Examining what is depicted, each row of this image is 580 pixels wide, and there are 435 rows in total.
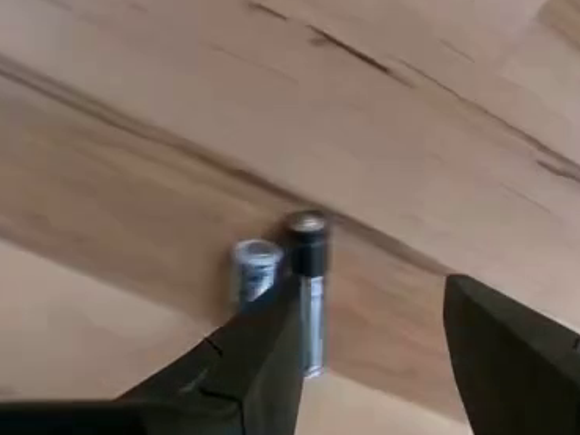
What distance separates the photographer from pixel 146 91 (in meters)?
0.104

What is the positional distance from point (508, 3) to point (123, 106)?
7.9cm

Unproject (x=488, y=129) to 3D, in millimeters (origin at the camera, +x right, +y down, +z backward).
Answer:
(44, -20, -110)

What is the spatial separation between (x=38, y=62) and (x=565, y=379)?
104 mm

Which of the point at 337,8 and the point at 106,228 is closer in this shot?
the point at 337,8

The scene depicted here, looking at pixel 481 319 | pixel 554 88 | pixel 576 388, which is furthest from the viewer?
pixel 554 88

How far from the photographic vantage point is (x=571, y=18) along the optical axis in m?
0.098

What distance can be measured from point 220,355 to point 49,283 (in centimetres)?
7.5

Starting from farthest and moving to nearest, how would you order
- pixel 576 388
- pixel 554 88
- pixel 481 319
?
1. pixel 554 88
2. pixel 481 319
3. pixel 576 388

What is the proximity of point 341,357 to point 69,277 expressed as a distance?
7.3 cm

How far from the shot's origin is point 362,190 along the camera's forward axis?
11.7 cm

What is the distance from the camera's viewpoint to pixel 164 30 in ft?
0.324

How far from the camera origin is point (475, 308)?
0.281 feet

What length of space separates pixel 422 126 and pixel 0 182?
0.091 metres

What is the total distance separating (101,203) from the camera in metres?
0.116

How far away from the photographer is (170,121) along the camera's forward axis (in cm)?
10.8

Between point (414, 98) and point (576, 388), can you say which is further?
point (414, 98)

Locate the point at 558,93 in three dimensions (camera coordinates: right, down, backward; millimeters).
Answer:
(58, -27, -106)

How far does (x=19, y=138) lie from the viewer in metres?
0.109

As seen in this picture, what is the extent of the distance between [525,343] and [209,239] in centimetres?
7.4

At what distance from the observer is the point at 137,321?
0.133 m

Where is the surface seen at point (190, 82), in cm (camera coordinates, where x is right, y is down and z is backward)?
(-2.0, -2.7, -10.4)

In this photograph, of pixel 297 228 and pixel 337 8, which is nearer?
pixel 337 8
